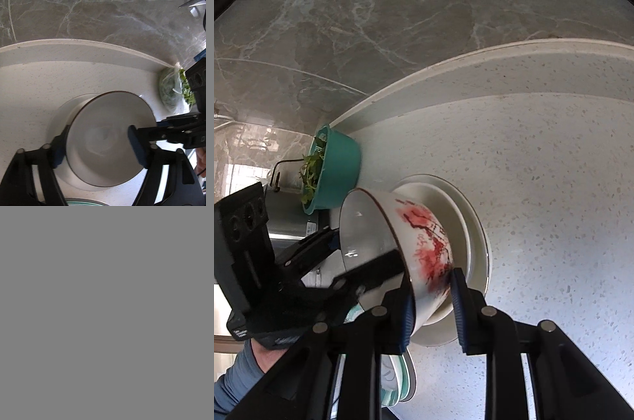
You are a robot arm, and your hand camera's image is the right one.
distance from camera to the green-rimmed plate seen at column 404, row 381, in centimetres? Its depth is about 18.4 centimetres.
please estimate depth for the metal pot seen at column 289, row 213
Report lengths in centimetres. The depth is 37.6 centimetres.
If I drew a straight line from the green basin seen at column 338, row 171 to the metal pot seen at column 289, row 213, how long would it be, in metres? Looks like 0.171 metres.
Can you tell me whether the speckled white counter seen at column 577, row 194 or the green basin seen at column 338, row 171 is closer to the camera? The speckled white counter is closest.
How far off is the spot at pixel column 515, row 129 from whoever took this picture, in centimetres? 16.3 centimetres or so.
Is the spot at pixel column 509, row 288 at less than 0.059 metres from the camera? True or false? False.
